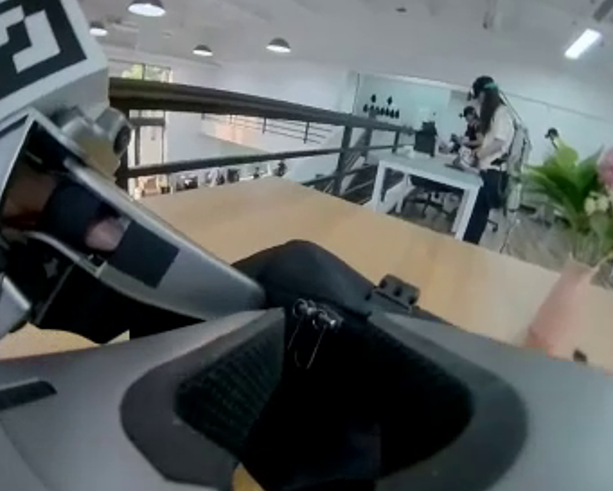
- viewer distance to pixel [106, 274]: 0.1 m.
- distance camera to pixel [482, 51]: 3.7 m.
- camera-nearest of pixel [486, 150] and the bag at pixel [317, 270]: The bag at pixel [317, 270].
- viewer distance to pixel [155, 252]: 0.1 m.
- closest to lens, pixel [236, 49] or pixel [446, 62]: Pixel [446, 62].
